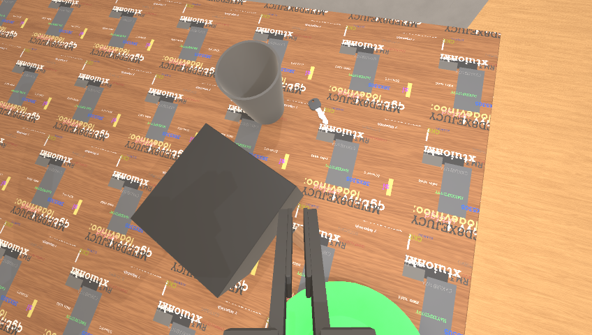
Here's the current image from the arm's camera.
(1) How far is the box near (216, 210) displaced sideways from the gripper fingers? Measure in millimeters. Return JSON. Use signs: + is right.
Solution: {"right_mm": -82}
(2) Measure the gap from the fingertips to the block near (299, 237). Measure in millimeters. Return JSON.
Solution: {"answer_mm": 202}
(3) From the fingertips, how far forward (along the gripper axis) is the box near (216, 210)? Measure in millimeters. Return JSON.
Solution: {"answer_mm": 94}
